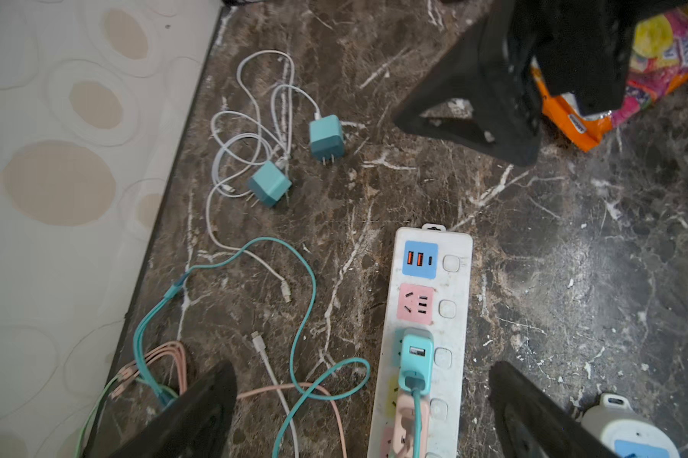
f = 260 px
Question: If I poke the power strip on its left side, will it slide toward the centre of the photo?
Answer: no

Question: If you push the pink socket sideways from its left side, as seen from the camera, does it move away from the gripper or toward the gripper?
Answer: away from the gripper

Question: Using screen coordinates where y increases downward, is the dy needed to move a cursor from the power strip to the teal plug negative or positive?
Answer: positive

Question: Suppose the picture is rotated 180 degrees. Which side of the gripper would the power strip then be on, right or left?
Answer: left

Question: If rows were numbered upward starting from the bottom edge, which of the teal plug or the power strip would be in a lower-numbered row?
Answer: the teal plug

